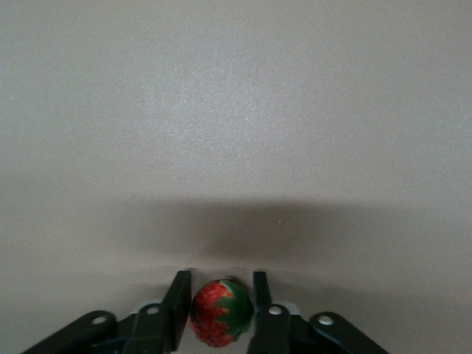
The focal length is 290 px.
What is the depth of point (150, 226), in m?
0.161
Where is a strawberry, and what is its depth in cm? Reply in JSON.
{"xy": [222, 305], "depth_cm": 14.0}
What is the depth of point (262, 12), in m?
0.153
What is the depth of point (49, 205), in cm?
16.1
